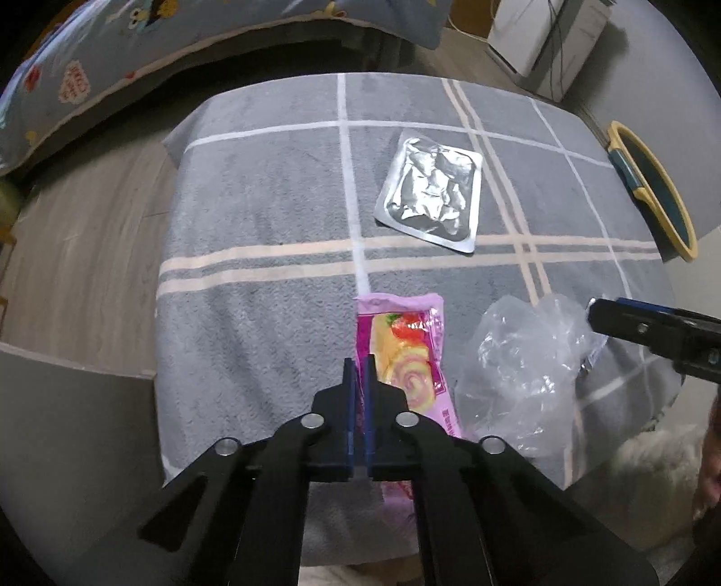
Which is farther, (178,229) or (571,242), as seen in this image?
(571,242)

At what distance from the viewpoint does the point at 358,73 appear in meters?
0.23

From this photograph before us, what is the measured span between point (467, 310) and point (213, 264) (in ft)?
0.51

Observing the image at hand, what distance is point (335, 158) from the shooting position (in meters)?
0.18

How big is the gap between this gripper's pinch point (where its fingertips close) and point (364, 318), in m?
0.03

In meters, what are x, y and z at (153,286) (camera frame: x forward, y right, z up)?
(0.375, -0.352, 0.019)

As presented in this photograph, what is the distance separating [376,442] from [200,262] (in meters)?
0.15

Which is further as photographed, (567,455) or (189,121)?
(189,121)

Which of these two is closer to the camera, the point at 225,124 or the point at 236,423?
the point at 236,423

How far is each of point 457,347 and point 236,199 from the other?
0.17m

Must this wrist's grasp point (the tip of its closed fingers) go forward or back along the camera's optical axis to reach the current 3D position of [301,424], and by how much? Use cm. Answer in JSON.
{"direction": "back", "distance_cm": 5.5}

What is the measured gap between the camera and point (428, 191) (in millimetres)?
174

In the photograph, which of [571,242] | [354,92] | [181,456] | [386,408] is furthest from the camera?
[354,92]

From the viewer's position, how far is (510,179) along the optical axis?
0.20 metres

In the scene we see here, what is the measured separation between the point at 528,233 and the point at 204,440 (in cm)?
25.5

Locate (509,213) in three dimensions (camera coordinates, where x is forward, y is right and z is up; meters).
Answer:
(0.184, 0.114, 0.064)

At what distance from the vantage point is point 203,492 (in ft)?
0.16

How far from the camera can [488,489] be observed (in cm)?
5.1

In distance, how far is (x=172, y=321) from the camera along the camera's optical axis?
0.14 meters

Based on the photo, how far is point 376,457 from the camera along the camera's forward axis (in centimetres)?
6.6

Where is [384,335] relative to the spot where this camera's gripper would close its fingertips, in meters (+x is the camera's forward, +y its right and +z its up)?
(0.001, 0.011, 0.017)

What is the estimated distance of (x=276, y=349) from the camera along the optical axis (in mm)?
141

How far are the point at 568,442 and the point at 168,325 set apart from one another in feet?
0.89

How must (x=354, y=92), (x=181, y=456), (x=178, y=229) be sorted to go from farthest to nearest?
(x=354, y=92) → (x=178, y=229) → (x=181, y=456)

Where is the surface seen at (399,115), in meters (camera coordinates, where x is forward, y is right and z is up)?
(0.207, 0.035, 0.163)

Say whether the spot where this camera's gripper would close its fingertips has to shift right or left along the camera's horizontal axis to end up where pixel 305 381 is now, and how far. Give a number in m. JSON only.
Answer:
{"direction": "left", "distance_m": 0.028}

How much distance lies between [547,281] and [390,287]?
11.9 centimetres
